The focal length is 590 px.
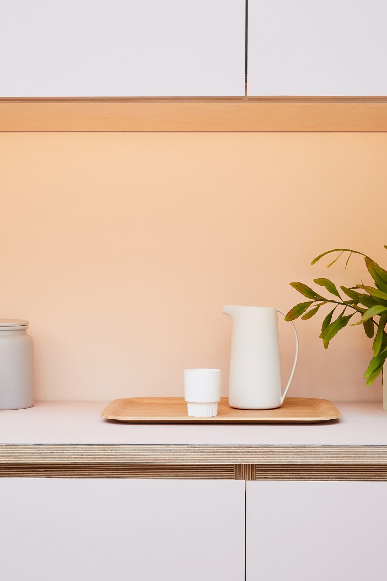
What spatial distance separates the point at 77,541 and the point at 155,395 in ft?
1.67

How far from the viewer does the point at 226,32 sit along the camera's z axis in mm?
1134

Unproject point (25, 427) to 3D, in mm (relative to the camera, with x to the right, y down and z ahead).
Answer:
(-305, 249, 1068)

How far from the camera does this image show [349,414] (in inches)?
48.0

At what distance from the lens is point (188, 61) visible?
3.72 ft

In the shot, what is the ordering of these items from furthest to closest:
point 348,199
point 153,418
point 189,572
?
point 348,199
point 153,418
point 189,572

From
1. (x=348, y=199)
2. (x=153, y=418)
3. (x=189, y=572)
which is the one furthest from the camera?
(x=348, y=199)

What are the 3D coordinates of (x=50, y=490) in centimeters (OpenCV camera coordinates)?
(-23, 32, 95)

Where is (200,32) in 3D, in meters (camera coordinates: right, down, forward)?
(0.01, -0.49, 1.13)

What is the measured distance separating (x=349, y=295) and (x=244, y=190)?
1.26 ft

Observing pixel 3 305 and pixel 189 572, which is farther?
pixel 3 305

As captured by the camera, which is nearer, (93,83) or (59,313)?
(93,83)

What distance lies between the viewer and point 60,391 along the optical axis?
4.70 feet

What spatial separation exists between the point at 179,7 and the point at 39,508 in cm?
93

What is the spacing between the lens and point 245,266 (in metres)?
1.44

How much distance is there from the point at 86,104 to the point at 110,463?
689 millimetres

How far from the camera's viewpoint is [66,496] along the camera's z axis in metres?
0.95

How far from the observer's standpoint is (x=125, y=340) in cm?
143

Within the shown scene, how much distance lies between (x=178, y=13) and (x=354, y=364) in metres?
0.87

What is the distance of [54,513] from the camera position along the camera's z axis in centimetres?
95

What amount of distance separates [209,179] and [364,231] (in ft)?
1.30

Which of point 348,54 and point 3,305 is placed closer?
point 348,54

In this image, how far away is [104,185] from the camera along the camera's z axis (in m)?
1.45
